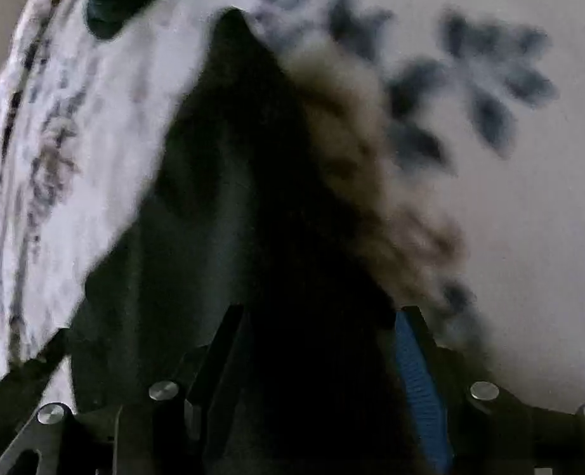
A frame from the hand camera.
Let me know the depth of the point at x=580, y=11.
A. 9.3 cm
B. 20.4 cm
A. 9.3 cm
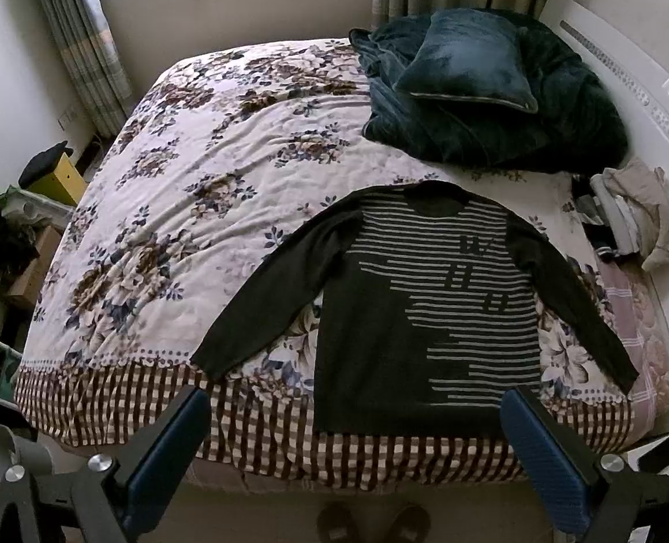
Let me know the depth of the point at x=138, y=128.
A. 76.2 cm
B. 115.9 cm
B. 115.9 cm
